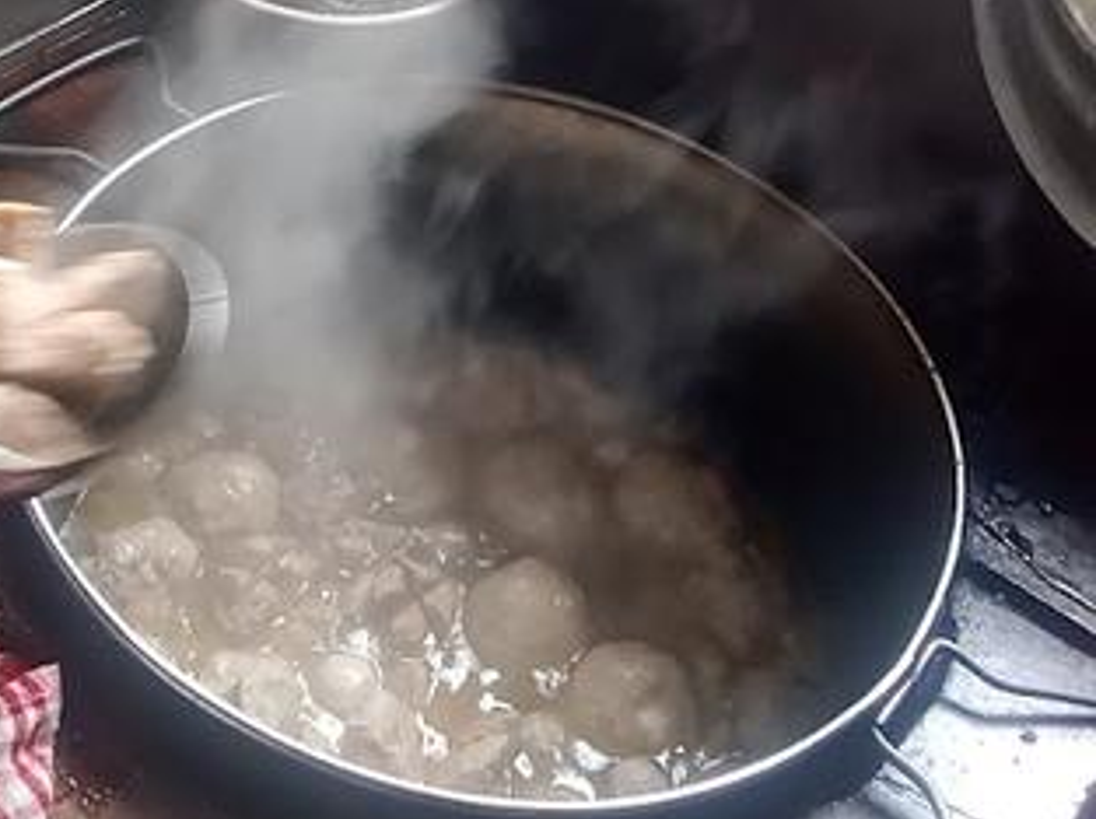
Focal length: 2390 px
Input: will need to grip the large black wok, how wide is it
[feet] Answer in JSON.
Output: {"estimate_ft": 1.4}
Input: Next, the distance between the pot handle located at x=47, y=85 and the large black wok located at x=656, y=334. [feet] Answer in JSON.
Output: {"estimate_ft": 1.1}
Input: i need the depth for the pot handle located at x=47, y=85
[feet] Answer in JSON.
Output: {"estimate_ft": 4.0}
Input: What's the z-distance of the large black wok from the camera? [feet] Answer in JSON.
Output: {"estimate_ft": 4.0}
